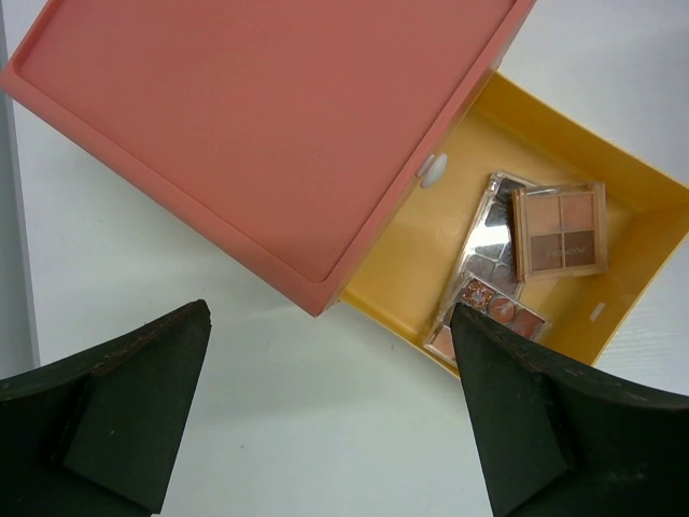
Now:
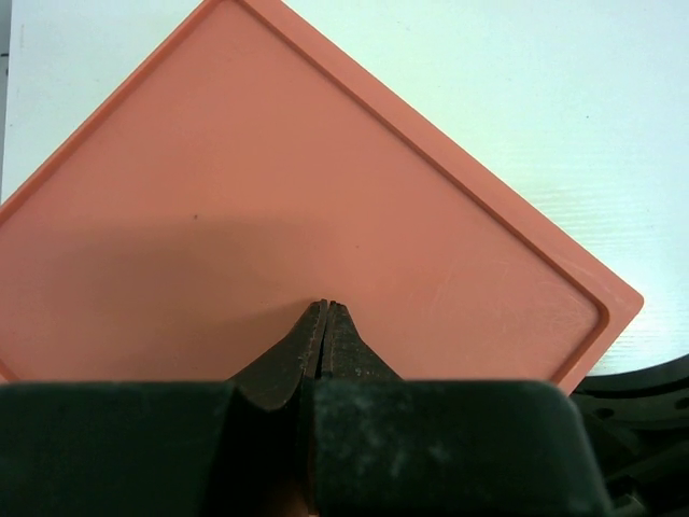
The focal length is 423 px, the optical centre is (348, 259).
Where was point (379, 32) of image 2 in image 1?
out of view
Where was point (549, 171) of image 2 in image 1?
out of view
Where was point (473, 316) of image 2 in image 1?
out of view
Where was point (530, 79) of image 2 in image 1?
out of view
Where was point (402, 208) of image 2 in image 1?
out of view
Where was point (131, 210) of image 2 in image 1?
out of view
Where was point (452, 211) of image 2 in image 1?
out of view
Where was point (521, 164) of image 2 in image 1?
out of view
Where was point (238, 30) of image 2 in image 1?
out of view
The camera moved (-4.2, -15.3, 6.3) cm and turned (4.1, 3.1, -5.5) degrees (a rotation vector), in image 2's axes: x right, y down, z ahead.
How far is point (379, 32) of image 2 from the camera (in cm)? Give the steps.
In image 1: out of view, so can't triangulate
Depth ≈ 31.2 cm
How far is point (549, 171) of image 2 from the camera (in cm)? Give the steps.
In image 1: out of view, so can't triangulate
Depth ≈ 29.6 cm
